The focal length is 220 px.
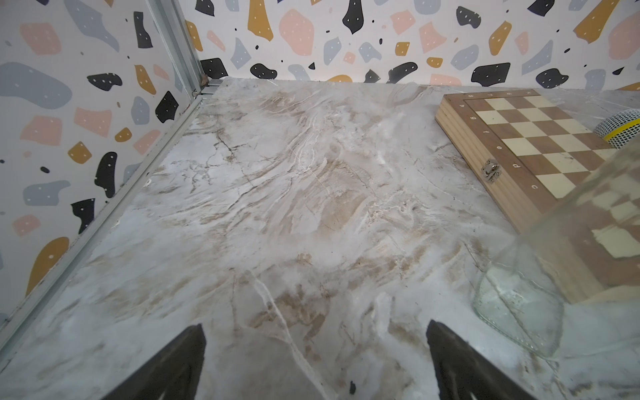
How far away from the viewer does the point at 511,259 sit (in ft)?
0.60

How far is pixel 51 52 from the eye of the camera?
0.757 ft

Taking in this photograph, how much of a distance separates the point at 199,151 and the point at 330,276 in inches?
8.65

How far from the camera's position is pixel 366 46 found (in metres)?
0.37

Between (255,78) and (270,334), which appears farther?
(255,78)

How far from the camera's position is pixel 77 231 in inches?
10.25

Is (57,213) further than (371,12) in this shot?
No

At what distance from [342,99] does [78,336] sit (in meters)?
0.37

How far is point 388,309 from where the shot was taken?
164mm

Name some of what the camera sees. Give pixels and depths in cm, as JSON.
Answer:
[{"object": "wooden chessboard", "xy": [529, 145], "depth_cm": 22.5}]

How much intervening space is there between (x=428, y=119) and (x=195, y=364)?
0.35 m

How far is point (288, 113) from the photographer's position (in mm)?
327

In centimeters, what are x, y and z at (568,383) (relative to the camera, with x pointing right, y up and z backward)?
(15.5, -10.0, -13.6)

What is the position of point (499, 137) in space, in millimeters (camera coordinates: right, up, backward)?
(191, 69, -233)

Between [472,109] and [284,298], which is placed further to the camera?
[472,109]

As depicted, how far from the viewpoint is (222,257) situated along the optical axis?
193mm

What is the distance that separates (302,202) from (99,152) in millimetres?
270

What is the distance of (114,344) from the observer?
0.15 meters
